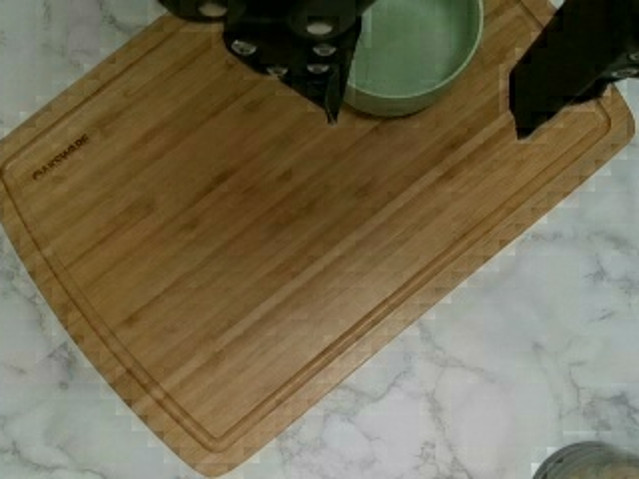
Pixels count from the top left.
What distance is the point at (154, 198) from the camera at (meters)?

0.451m

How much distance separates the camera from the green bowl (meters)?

0.456m

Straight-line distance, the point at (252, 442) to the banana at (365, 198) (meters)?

I can't spot any banana.

